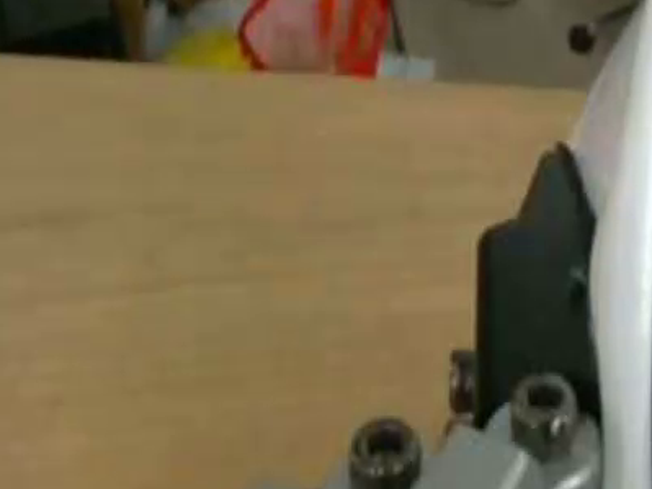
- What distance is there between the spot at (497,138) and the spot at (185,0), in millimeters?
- Estimated: 1162mm.
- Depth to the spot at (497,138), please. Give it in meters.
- It's about 0.620m away.
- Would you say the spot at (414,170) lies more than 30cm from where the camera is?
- Yes
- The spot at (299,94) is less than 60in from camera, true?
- Yes
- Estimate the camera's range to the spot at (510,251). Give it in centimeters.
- Around 12.7cm.
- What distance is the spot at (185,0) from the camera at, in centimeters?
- 166.7cm.
